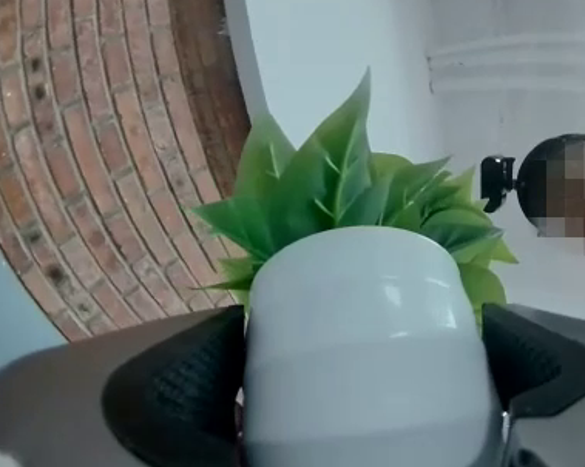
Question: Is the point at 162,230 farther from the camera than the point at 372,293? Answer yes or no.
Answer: yes

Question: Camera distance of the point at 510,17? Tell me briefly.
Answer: Around 62.2 cm.

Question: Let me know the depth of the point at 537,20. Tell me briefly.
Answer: Depth: 50.2 cm.

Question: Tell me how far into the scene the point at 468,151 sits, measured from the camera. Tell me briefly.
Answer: Estimated at 141.4 cm.

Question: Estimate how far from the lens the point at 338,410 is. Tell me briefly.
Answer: 5.1 cm or so.

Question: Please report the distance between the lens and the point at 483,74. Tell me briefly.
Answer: Somewhere near 91.8 cm.

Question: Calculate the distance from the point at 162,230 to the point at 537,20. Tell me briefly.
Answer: The distance is about 211.9 cm.

